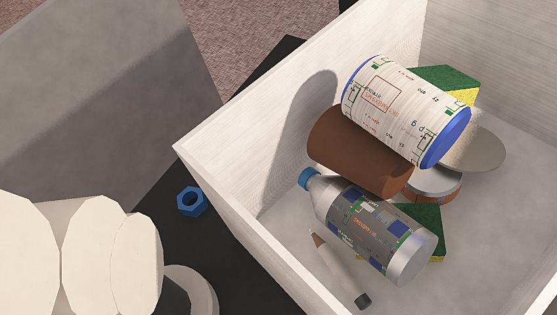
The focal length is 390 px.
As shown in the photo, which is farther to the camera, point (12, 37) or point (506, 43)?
point (12, 37)

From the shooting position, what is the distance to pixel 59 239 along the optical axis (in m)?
0.250

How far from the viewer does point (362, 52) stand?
49.6cm

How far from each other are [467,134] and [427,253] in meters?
0.201

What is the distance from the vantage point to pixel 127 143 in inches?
38.06

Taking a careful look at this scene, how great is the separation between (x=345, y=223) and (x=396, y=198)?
5.19 inches

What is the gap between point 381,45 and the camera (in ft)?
1.700

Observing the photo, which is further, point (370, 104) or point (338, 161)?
point (338, 161)

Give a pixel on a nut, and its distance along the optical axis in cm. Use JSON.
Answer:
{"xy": [189, 195], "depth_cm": 59.1}

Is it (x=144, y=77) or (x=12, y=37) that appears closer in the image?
(x=12, y=37)

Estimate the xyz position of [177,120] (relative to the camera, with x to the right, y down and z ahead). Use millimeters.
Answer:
(-279, -102, 1080)

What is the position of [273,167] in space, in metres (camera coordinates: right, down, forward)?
(-0.006, 0.013, 0.506)

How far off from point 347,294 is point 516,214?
236 mm

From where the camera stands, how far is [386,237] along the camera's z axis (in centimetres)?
40.7

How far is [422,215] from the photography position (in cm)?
48.6

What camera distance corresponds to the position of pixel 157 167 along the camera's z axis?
1087mm

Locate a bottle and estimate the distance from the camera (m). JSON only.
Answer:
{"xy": [370, 226], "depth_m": 0.419}

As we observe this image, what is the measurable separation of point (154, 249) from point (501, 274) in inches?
15.39

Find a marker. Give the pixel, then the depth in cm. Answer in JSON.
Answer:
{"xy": [341, 273], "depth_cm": 47.5}

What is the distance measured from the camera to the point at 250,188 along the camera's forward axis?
49.6 centimetres

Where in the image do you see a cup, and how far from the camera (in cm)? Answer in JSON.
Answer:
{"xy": [357, 154], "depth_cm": 42.3}
